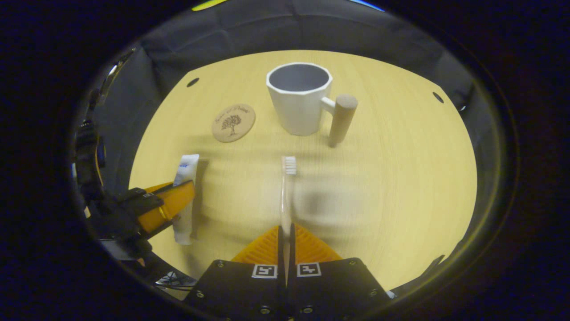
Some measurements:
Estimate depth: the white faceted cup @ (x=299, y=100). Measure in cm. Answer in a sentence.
Relative to the camera, the white faceted cup @ (x=299, y=100) sits at a depth of 13.3 cm.
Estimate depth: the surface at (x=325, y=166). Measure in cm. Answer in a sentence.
Relative to the camera, the surface at (x=325, y=166) sits at a depth of 20.0 cm.
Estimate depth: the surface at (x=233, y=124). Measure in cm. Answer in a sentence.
Relative to the camera, the surface at (x=233, y=124) sits at a depth of 24.0 cm.
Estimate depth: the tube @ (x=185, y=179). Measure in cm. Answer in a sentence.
Relative to the camera, the tube @ (x=185, y=179) sits at a depth of 17.9 cm.
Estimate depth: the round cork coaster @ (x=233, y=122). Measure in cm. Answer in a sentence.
Relative to the camera, the round cork coaster @ (x=233, y=122) sits at a depth of 24.1 cm.
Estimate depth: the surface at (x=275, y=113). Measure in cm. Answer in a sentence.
Relative to the camera, the surface at (x=275, y=113) sits at a depth of 23.7 cm.
